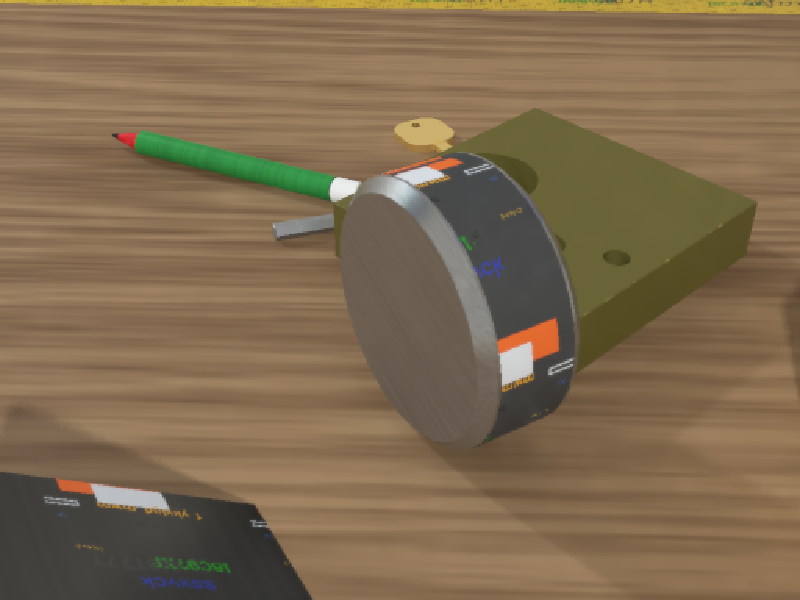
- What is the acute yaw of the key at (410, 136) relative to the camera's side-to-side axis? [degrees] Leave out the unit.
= 59
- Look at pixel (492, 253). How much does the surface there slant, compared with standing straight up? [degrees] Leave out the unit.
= 53
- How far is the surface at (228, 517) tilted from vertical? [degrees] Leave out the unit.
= 55
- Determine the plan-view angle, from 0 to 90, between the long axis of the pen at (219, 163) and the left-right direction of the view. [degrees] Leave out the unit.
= 25
